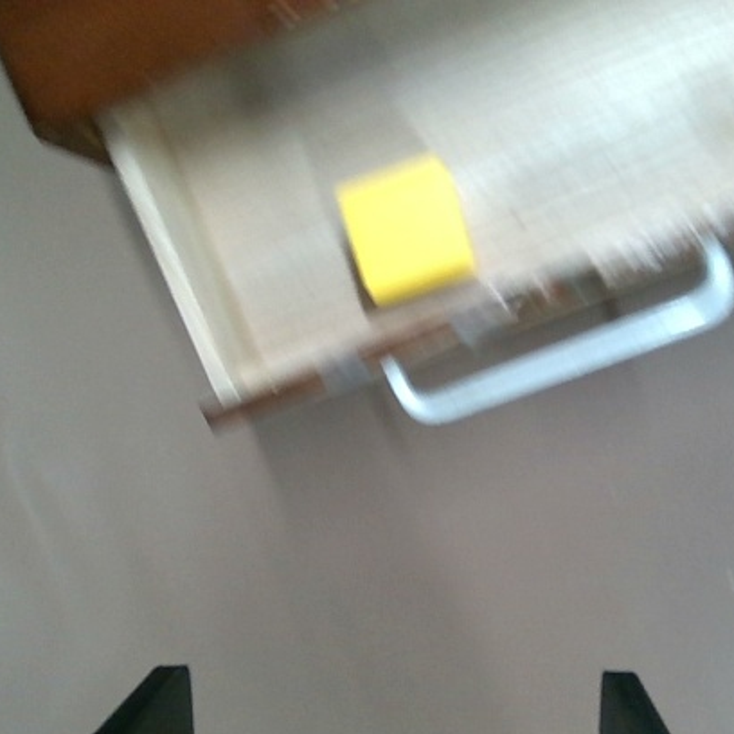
From the camera's viewpoint, would 'go left of the yellow block seen at (402, 214)' be a good hint for finding the handle seen at (662, 324)?

no

If someone pokes the left side of the handle seen at (662, 324) from the camera's perspective, does it slide closer or farther with respect to the yellow block seen at (402, 214)?

farther

